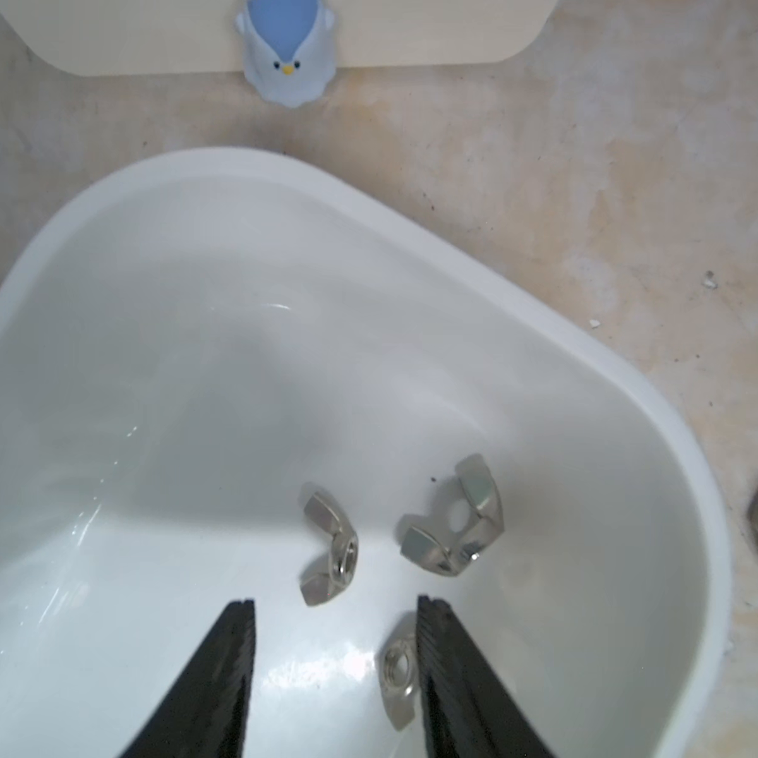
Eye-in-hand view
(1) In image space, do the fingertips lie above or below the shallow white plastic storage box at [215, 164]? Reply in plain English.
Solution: The fingertips appear below the shallow white plastic storage box at [215, 164] in the picture.
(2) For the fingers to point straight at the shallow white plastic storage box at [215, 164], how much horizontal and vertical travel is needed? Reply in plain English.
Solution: Depth aside, aligning with the shallow white plastic storage box at [215, 164] needs a move of 2.7 centimetres left and 8.6 centimetres up.
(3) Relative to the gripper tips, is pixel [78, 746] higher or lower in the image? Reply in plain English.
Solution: Pixel [78, 746] is lower in the image.
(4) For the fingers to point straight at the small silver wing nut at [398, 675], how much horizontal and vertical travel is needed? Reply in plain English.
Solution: Depth aside, aligning with the small silver wing nut at [398, 675] needs a move of 1.7 centimetres right and 6.0 centimetres down.
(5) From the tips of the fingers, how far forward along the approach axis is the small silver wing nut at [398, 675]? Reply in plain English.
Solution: The small silver wing nut at [398, 675] lies ahead of the gripper tips, along the gripper axis, by 2.3 centimetres.
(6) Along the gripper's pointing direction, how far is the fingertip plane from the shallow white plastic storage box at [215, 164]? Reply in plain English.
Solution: The along-axis distance from the fingertips to the shallow white plastic storage box at [215, 164] works out to 3.4 centimetres.
